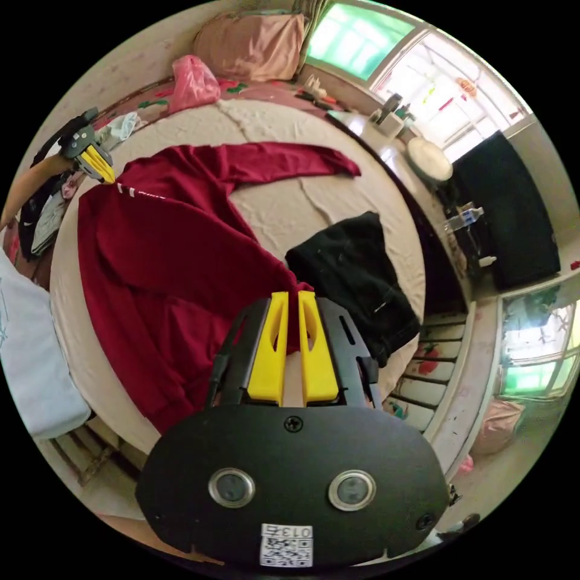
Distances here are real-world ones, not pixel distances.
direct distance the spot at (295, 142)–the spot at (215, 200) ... 0.359 metres
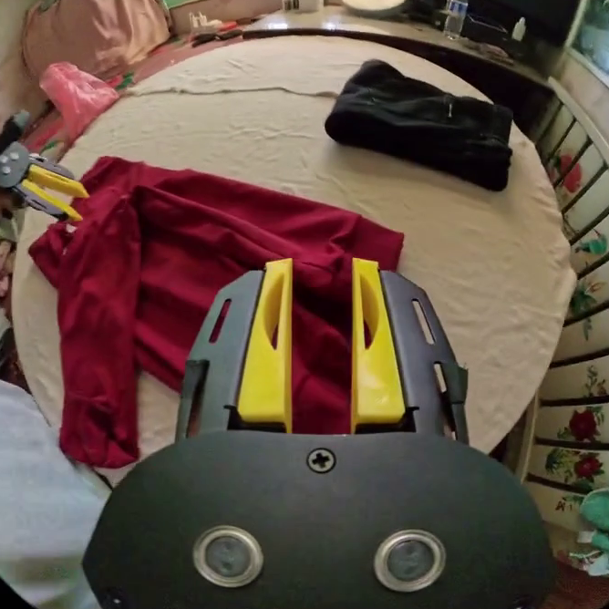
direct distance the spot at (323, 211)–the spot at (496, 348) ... 0.269 metres
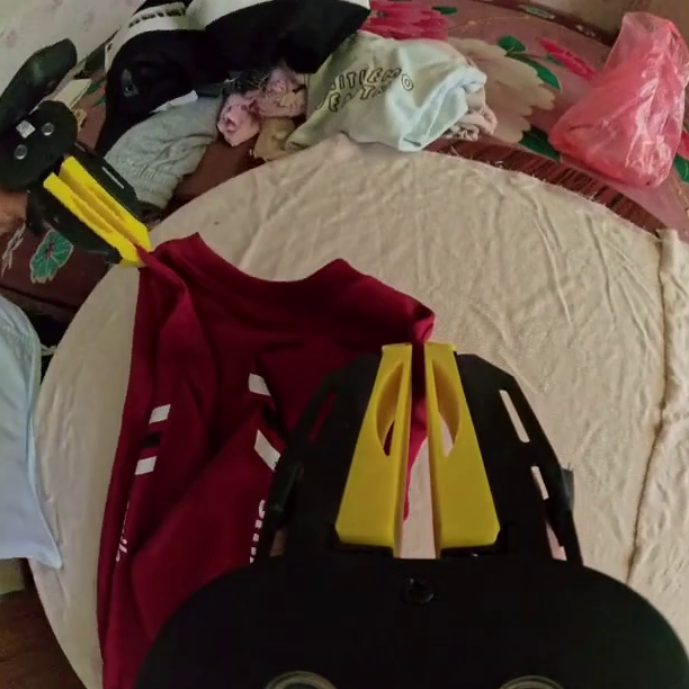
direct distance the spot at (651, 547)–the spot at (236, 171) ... 0.766 metres
